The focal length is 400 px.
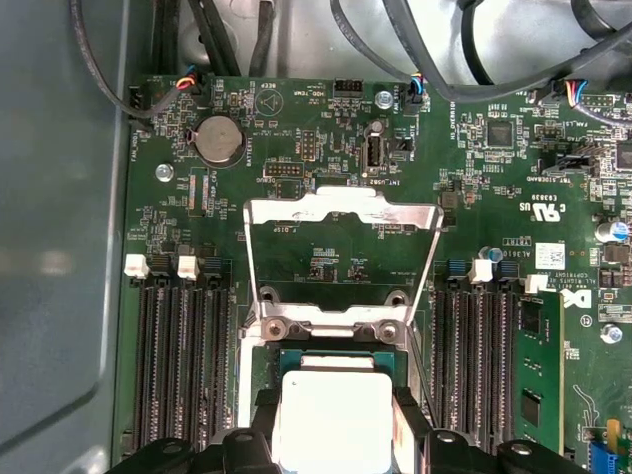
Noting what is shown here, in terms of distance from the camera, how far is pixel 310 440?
0.485ft

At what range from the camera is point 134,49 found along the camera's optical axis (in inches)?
6.83

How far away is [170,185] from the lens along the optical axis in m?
0.172

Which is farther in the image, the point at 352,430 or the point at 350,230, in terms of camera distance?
the point at 350,230

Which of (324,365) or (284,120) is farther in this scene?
(284,120)

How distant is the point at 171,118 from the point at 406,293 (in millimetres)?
127

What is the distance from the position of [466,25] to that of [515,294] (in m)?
0.125

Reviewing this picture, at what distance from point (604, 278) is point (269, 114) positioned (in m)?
0.162

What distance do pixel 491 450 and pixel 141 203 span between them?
180 mm

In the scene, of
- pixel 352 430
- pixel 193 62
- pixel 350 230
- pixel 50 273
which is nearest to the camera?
pixel 50 273

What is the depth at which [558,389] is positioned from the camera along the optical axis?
13.7 cm

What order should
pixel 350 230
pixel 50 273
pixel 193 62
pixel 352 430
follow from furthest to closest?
1. pixel 193 62
2. pixel 350 230
3. pixel 352 430
4. pixel 50 273

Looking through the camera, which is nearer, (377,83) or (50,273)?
(50,273)

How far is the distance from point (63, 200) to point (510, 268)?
0.164 metres

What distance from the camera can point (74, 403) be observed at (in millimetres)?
140

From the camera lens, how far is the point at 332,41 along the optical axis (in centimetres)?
19.2

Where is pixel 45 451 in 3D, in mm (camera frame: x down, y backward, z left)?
(69, -125, 87)

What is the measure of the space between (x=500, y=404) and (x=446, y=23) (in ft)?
0.578

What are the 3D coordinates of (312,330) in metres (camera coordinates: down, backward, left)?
(0.038, -0.162, 0.001)

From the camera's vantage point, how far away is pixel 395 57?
19.2cm

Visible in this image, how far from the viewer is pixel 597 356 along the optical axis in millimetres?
170

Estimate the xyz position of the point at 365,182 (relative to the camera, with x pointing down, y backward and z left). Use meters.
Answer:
(-0.024, -0.173, -0.021)

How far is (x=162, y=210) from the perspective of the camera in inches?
6.73
